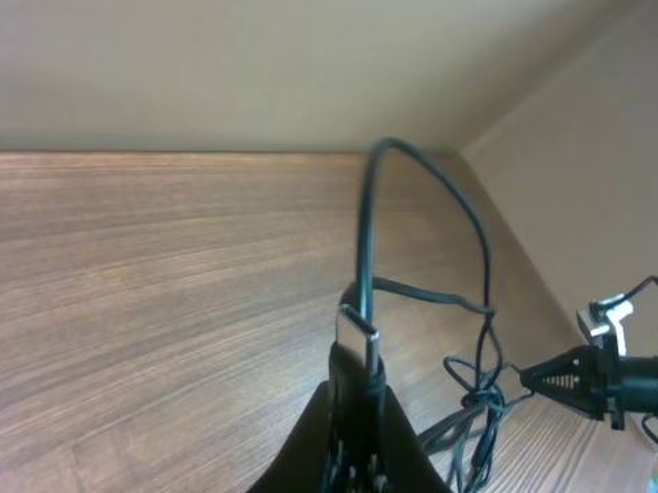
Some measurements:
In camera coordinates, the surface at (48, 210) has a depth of 44.0 cm.
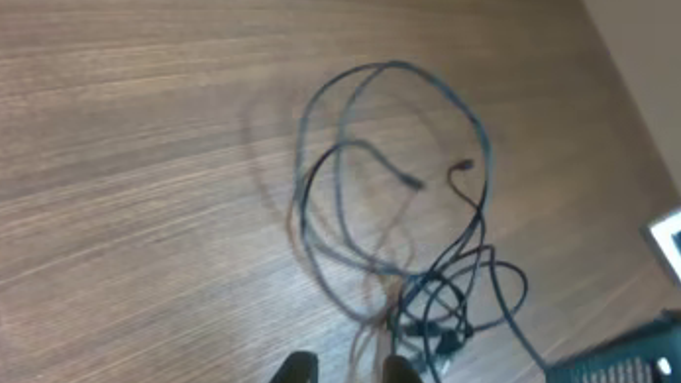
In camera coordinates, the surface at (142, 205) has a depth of 43.0 cm.
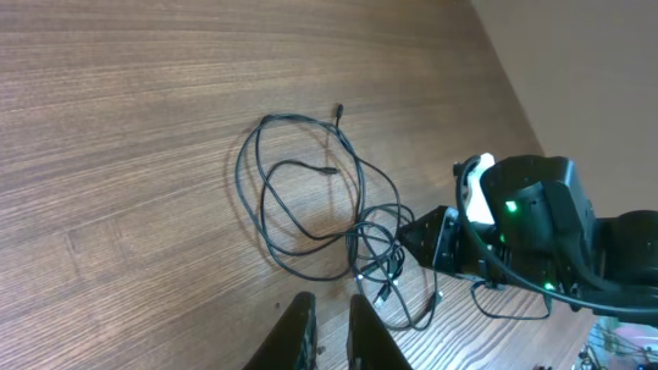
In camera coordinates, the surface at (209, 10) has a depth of 48.0 cm.
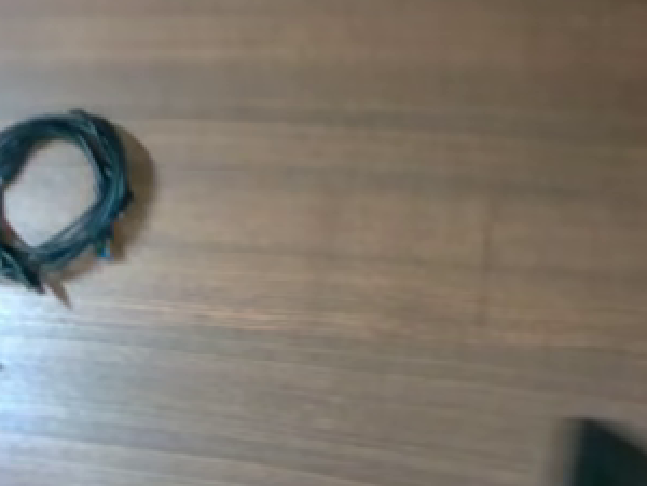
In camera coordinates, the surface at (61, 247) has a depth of 48.5 cm.
